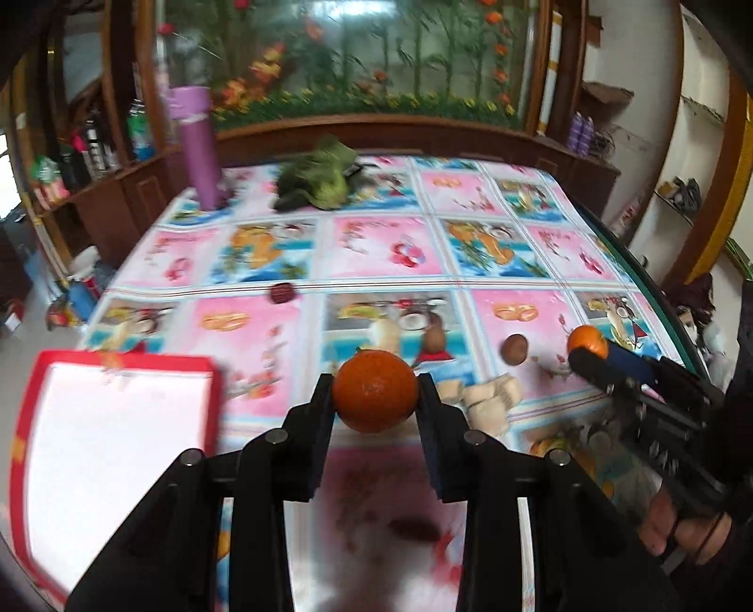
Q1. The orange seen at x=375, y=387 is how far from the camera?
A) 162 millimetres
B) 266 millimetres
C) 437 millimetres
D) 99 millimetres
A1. D

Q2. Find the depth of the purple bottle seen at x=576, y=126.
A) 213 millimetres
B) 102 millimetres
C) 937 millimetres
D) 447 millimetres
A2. C

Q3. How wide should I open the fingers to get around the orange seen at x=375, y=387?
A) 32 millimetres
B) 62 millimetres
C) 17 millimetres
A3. A

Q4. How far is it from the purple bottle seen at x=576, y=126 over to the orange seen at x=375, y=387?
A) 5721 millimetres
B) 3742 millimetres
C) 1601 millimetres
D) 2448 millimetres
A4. C

